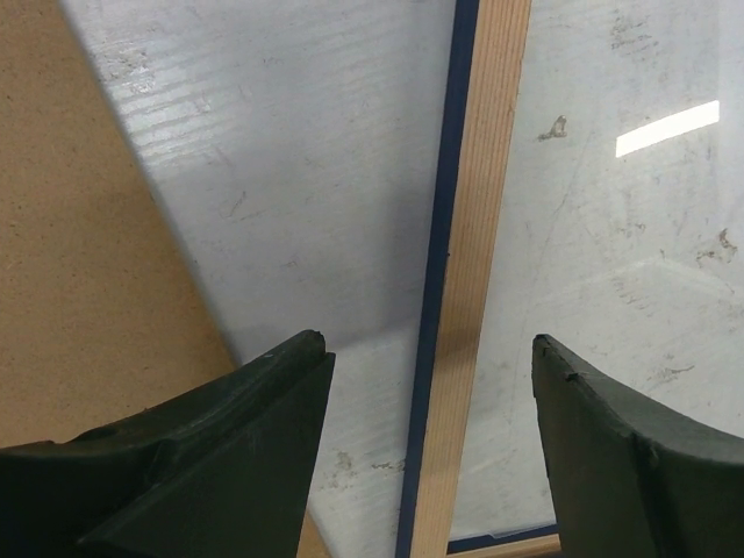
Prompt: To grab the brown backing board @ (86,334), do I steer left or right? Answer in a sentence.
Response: The lateral correction needed for the brown backing board @ (86,334) is to the left.

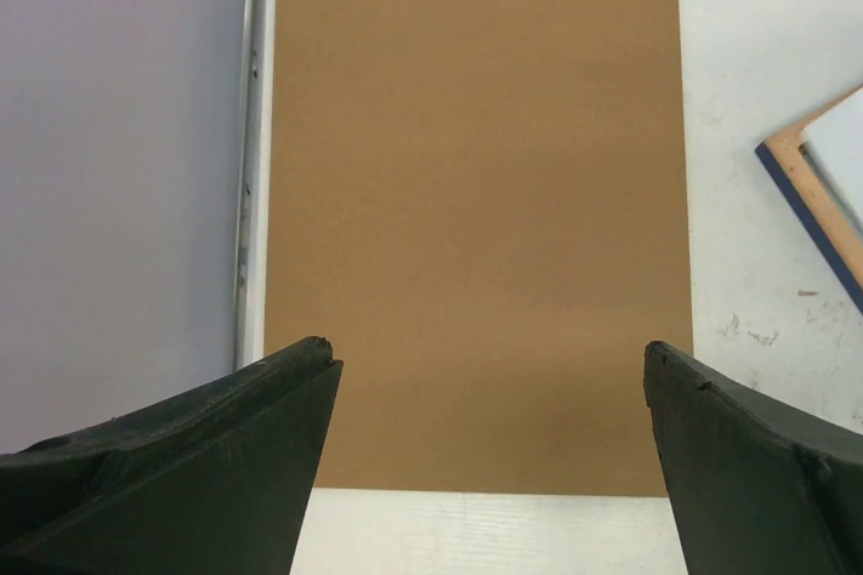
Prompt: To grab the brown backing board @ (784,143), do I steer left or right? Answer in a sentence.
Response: The lateral correction needed for the brown backing board @ (784,143) is to the right.

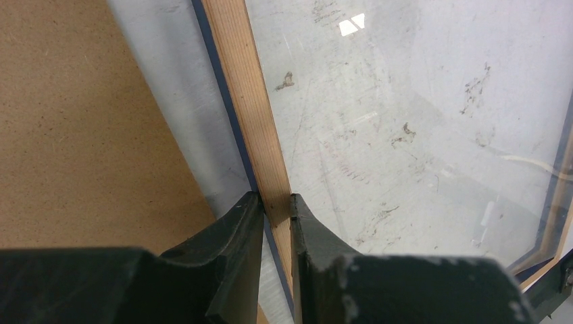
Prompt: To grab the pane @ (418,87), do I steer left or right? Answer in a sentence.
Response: The lateral correction needed for the pane @ (418,87) is to the right.

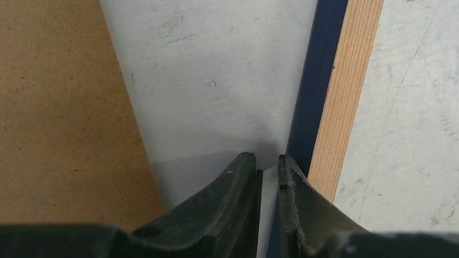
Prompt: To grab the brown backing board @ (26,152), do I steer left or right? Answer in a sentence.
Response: The lateral correction needed for the brown backing board @ (26,152) is to the left.

